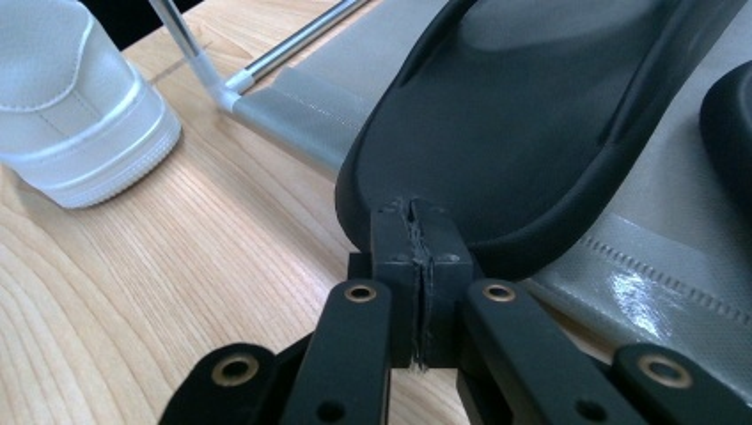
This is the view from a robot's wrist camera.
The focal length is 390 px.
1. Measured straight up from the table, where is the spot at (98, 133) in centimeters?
3.5
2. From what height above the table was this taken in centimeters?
13.0
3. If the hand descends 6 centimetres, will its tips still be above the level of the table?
no
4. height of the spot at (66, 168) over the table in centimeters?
2.9
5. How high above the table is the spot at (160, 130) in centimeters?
1.6
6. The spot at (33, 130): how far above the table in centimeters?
4.9
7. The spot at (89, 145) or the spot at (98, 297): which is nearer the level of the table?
spot at (98, 297)
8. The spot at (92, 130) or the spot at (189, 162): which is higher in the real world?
spot at (92, 130)
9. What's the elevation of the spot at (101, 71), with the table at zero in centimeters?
5.3
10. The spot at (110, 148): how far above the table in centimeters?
2.7
